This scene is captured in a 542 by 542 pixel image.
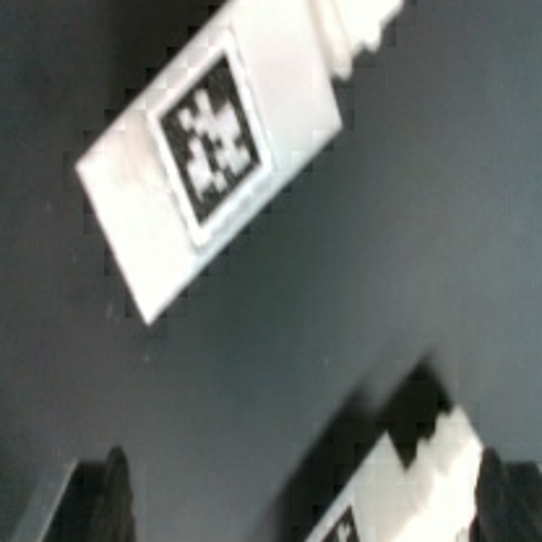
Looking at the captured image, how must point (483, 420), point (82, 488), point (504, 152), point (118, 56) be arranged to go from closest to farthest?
point (82, 488) → point (118, 56) → point (504, 152) → point (483, 420)

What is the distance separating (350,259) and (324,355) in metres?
0.024

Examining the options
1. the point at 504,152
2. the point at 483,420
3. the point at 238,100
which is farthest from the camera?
the point at 483,420

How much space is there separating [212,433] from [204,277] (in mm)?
36

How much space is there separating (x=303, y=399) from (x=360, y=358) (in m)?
0.024

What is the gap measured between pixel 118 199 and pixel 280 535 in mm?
106

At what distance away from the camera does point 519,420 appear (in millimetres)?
175

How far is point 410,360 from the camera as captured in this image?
0.163 m

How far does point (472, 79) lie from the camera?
0.144 metres

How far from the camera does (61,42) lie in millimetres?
127

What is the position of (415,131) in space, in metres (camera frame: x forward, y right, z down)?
(0.146, 0.051, -0.028)

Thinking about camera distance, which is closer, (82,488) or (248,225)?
(82,488)

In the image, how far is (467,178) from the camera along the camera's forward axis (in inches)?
5.96

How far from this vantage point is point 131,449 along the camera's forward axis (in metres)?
0.156

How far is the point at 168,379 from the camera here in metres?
0.152

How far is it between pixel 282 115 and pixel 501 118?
8.9 centimetres

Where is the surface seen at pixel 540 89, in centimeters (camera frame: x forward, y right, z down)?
(14.8, 9.7, -3.7)

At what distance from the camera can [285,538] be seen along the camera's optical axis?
0.173 m

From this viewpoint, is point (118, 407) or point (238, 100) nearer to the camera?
point (238, 100)

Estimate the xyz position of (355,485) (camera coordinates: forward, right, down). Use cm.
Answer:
(16.9, 3.5, 5.0)

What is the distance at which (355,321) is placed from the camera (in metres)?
0.157

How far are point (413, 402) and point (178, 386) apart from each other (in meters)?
0.093

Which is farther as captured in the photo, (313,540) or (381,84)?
(313,540)
